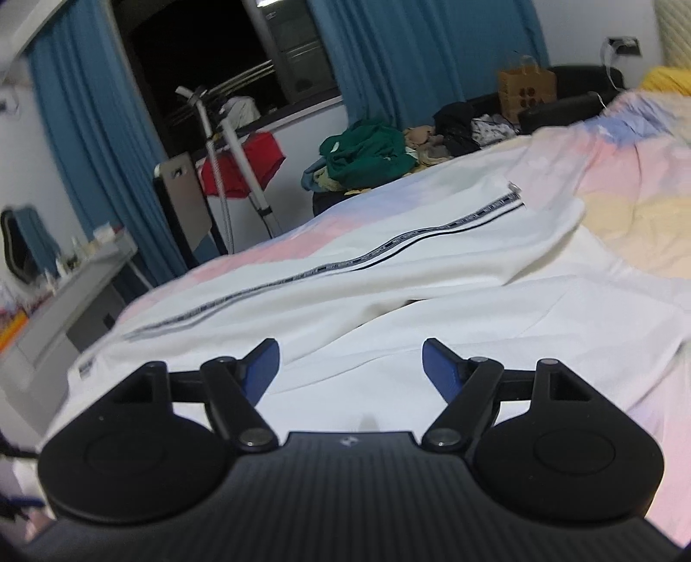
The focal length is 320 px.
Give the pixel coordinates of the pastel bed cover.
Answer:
(626,182)

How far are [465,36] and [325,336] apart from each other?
1.78 metres

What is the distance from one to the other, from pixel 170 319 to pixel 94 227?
185.0 cm

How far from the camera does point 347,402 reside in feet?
0.93

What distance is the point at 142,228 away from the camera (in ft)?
5.66

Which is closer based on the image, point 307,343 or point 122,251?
point 307,343

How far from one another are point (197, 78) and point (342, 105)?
958 mm

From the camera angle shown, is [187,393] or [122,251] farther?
[122,251]

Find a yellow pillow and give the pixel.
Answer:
(670, 80)

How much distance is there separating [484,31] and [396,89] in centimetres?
65.9

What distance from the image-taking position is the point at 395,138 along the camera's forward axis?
4.524 feet

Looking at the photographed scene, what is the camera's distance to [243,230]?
5.999 ft

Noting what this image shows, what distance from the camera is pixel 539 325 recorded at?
0.27 metres

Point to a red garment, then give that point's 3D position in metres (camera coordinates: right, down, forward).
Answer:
(263, 156), at (-0.393, -0.511, 1.316)

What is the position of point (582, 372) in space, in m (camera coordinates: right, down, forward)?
(0.191, 0.082, 0.208)

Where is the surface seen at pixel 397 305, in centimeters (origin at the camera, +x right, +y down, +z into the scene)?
(5.3, 3.9, 37.7)

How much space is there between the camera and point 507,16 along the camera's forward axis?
1239mm

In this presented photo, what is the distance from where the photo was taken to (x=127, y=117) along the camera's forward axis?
4.635ft

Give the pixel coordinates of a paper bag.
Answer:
[527,91]

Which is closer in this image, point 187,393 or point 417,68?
point 187,393

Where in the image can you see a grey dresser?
[74,285]

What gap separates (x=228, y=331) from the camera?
45.1cm
